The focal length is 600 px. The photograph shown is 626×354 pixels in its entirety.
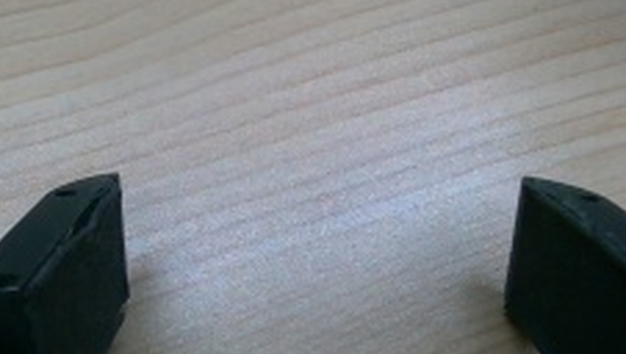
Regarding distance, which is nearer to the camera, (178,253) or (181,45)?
(178,253)

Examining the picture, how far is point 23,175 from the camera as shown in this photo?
11.5 cm

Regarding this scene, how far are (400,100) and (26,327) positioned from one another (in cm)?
9.2

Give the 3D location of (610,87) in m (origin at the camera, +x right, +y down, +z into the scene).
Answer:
(0.065, -0.020, 0.138)

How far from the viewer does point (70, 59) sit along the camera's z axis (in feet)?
0.43

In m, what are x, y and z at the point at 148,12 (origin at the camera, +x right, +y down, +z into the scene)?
(-0.039, -0.039, 0.139)

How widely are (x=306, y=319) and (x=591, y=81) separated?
84 mm

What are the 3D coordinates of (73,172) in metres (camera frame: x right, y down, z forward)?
(-0.048, -0.001, 0.116)

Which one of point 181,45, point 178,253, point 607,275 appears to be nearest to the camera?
point 607,275

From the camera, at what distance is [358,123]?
0.419 feet

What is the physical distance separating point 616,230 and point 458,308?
41mm

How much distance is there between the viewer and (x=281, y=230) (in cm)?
11.4

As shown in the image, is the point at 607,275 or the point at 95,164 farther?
the point at 95,164

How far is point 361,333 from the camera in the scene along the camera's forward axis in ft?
0.35

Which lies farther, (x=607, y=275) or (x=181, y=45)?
(x=181, y=45)

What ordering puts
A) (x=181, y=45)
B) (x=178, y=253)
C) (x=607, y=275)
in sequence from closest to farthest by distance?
1. (x=607, y=275)
2. (x=178, y=253)
3. (x=181, y=45)

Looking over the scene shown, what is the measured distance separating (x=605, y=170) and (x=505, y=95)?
0.082 feet

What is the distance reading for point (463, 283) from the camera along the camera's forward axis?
112mm

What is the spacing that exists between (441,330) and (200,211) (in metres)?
0.05

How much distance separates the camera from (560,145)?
12.9 centimetres

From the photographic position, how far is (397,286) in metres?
0.11

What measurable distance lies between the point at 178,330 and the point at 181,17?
0.07 m

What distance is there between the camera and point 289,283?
0.358 ft
